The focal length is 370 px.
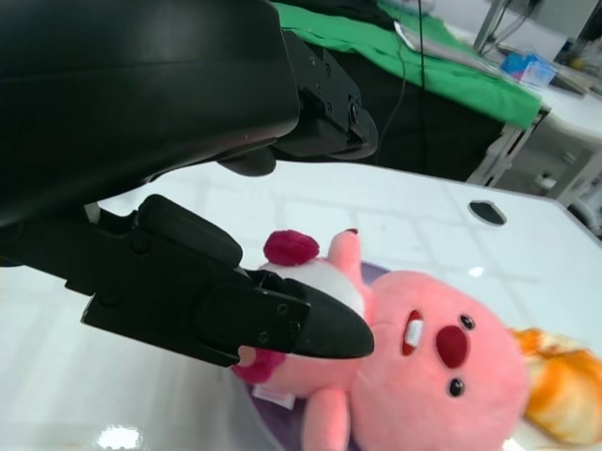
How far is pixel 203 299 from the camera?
0.299 ft

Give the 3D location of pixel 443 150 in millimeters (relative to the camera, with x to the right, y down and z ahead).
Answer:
(330, -180, 894)

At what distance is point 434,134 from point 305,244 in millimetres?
729

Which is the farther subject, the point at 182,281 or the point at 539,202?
the point at 539,202

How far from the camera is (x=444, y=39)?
42.06 inches

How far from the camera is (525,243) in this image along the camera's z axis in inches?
20.80

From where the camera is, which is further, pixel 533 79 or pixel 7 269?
pixel 533 79

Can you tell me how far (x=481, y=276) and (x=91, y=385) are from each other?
0.40m

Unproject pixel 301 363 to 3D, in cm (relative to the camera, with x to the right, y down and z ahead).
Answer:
(-0.2, 7.1, 19.2)

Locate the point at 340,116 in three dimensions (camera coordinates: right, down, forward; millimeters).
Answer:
(12, -40, 134)

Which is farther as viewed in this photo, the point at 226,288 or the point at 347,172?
the point at 347,172

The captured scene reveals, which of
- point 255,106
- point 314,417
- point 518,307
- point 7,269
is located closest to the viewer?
point 255,106

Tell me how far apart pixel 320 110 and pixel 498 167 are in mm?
941

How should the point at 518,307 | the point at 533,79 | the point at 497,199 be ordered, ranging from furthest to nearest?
the point at 533,79
the point at 497,199
the point at 518,307

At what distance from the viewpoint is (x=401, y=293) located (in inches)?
8.94

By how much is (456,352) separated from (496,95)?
78.1 cm

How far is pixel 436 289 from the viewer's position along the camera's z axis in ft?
0.74

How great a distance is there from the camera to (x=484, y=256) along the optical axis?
0.48 m

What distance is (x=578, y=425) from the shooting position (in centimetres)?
27.8

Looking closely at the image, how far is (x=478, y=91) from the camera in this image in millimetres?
801

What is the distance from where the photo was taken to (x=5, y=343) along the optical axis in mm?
240

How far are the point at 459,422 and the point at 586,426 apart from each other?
0.18 metres

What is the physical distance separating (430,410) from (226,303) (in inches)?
5.52
